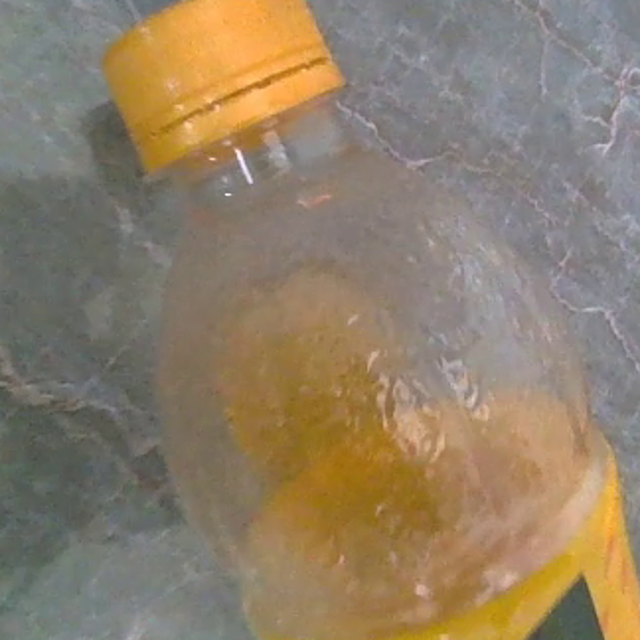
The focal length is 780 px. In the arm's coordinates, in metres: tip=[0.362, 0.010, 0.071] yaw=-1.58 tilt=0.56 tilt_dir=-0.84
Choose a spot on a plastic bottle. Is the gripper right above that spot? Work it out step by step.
Plastic bottle: at (386, 449)
Spot straight below the gripper: (344, 574)
Gap right in the image ≈ 0.007 m
Gap up in the image ≈ 0.015 m
Image right, in the arm's axes = (cos(yaw), sin(yaw)) = (cos(-1.58), sin(-1.58)) = (-0.009, -1.000)
Image up, in the arm's axes = (-sin(yaw), cos(yaw)) = (1.000, -0.009)
Move = gap right × image right + gap up × image up = 0.007 × (-0.009, -1.000) + 0.015 × (1.000, -0.009) = (0.015, -0.007) m
New position = tip + move = (0.362, 0.010) + (0.015, -0.007) = (0.377, 0.003) m
Distance to move = √(0.015² + (-0.007)²) = 0.017 m
Lined up (within 0.02 m)? 0.017 < 0.02, so yes
